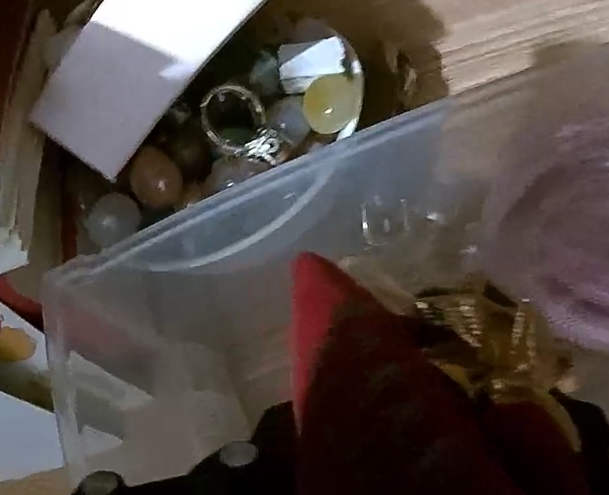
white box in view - True
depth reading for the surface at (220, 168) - 13.7 centimetres
